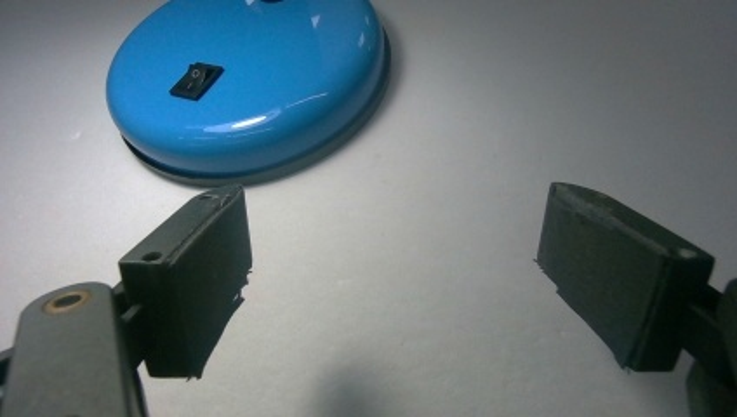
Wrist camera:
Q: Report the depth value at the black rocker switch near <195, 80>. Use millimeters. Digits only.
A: 164
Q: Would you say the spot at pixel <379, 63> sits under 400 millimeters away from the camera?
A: Yes
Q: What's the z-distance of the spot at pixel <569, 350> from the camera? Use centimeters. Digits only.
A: 11.6
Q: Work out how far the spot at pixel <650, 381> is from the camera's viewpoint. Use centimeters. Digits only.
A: 10.9
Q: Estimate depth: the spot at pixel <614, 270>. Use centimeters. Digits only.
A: 7.2
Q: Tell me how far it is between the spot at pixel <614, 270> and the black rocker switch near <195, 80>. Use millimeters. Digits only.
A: 167
